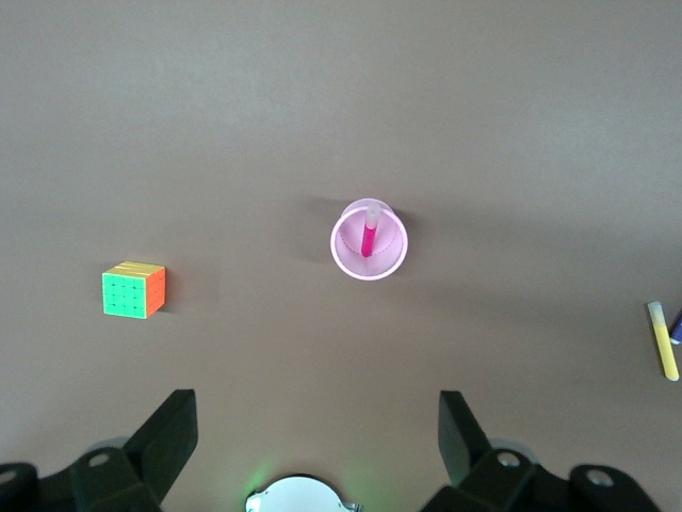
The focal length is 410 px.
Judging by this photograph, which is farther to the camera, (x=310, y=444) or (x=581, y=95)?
(x=310, y=444)

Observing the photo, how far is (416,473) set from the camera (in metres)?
0.689

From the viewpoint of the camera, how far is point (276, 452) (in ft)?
2.257

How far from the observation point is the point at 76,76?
0.539 meters

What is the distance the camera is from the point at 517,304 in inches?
23.73

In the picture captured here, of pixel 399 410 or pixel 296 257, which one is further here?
pixel 399 410

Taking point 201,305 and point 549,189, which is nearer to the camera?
point 549,189

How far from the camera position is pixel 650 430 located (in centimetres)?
65.0

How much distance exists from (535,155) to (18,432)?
926 mm

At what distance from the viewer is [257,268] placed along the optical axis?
60.2 cm

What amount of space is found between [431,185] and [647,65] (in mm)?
300

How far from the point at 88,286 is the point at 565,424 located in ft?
2.532

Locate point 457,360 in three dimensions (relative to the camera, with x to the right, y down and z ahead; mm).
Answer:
(174, 152, 630)

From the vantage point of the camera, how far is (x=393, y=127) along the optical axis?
21.37 inches

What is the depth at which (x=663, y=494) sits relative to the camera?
0.681 metres

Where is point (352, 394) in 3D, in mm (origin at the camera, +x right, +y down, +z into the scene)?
(13, 211, 652)

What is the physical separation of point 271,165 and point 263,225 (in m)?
0.084

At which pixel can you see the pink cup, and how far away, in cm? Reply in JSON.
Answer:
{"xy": [341, 257], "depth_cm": 51.6}
